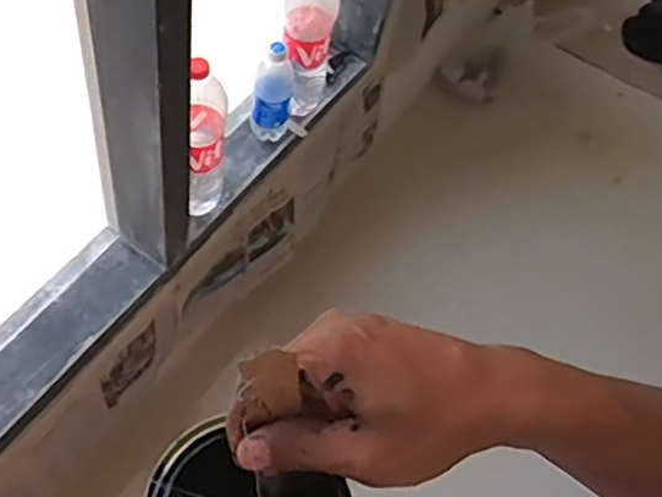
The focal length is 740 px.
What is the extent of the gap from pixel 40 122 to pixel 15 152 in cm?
8.4

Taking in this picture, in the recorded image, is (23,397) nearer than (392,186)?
Yes

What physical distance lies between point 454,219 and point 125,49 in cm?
149.4

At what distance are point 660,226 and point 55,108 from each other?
1455 millimetres

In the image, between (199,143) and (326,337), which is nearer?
(326,337)

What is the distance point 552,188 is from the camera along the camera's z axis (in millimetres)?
1985

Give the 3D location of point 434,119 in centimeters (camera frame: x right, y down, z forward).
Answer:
(26.4, -34.5, 197.5)

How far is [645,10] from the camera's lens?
2.041 metres

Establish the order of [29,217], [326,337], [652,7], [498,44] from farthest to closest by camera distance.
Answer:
[652,7] → [498,44] → [29,217] → [326,337]

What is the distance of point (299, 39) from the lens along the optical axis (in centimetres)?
116.6

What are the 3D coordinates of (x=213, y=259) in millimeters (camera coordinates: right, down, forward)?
(-204, 16, 1269)

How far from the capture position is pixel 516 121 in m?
1.925

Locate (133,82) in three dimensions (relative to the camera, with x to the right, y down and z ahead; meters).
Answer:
(-0.215, -0.180, 0.775)

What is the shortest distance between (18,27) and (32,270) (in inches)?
20.71

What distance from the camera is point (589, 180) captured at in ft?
6.329

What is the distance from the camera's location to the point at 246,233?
4.363 feet

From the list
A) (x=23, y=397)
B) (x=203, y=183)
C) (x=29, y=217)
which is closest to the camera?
(x=23, y=397)

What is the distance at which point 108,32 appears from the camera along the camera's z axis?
2.432 feet

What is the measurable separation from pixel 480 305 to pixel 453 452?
1.888 m

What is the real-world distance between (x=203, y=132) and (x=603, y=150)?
1.180 meters

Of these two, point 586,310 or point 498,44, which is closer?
point 498,44

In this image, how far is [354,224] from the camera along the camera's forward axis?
213.5cm

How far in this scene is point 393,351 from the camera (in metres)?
0.357
